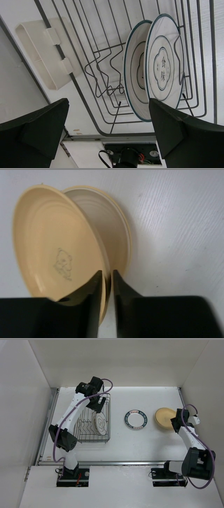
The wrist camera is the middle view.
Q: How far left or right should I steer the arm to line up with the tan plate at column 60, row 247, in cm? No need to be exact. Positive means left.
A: +7
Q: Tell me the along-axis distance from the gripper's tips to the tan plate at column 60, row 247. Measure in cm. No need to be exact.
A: 6
